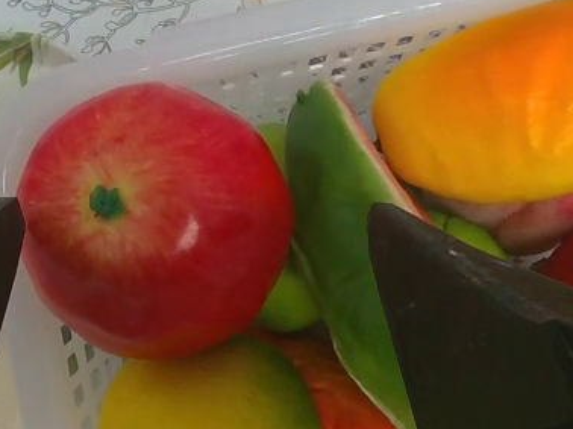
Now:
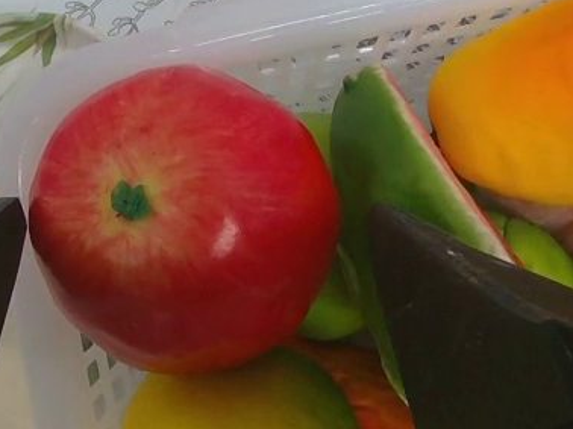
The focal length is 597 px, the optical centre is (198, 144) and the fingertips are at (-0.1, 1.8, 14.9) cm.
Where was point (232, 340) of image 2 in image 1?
[197, 324]
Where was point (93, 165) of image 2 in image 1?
[73, 172]
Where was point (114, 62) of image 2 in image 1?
[89, 80]
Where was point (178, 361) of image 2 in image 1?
[150, 345]
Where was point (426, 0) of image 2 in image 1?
[369, 23]
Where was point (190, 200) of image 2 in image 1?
[159, 201]
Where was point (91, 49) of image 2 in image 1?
[68, 68]
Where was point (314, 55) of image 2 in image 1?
[271, 72]
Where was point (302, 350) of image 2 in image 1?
[264, 340]
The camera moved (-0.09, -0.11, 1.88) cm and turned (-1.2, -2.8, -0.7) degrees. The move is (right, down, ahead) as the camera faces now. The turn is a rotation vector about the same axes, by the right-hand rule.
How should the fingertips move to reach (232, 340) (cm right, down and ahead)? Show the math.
Match in image 1: (197, 324)
Lens distortion: small
Without the rotation = (197, 324) rotated by (1.2, 2.8, 0.7) degrees = (224, 311)
Disparity in y = 311 − 340 = -29 px
Pixels from centre = 311 − 144 = 167 px
Depth = (focal length × move down − pixels from centre × move ahead) / disparity = (597 × (-0.11) − 167 × 1.88) / (-29) = (-65.67 − 313.96) / (-29) = -379.63 / (-29) = 13.1 cm
Right of the camera = (x − centre x) × depth / focal length = (232 − 198) × 13.1 / 597 = 0.7 cm
Down from the camera = (y − centre y) × depth / focal length = (340 − 144) × 13.1 / 597 = 4.3 cm
From the fingertips = (right, down, depth) − fingertips = (0.7, 4.3, 13.1) − (-0.1, 1.8, 14.9) = (0.8, 2.5, -1.8) cm
If I closed now, would that point be between the fingertips? maybe
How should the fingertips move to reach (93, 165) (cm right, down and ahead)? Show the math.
Match in image 1: (73, 172)
Lens distortion: small
Without the rotation = (73, 172) rotated by (1.2, 2.8, 0.7) degrees = (103, 158)
Disparity in x = 103 − 93 = 10 px
Pixels from centre = 103 − 198 = -95 px
Depth = (focal length × move right − pixels from centre × move ahead) / disparity = (597 × (-0.09) − (-95) × 1.88) / 10 = (-53.73 − (-178.6)) / 10 = 124.87 / 10 = 12.5 cm
Right of the camera = (x − centre x) × depth / focal length = (93 − 198) × 12.5 / 597 = -2.2 cm
Down from the camera = (y − centre y) × depth / focal length = (165 − 144) × 12.5 / 597 = 0.4 cm
From the fingertips = (right, down, depth) − fingertips = (-2.2, 0.4, 12.5) − (-0.1, 1.8, 14.9) = (-2.1, -1.4, -2.4) cm
If I closed now, would that point be between the fingertips? no
